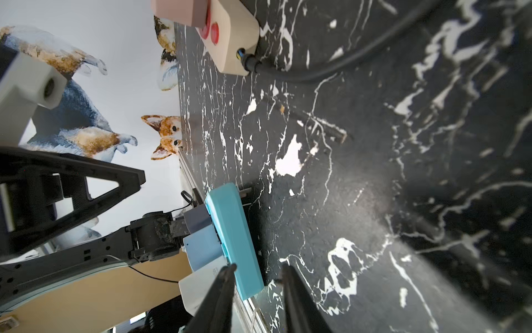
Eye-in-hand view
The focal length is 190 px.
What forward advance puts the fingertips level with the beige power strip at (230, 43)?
The beige power strip at (230, 43) is 123 mm ahead.
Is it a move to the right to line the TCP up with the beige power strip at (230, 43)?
No.
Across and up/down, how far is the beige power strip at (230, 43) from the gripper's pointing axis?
Aligning the claw with the beige power strip at (230, 43) in the gripper frame takes 26 mm to the left and 106 mm up.
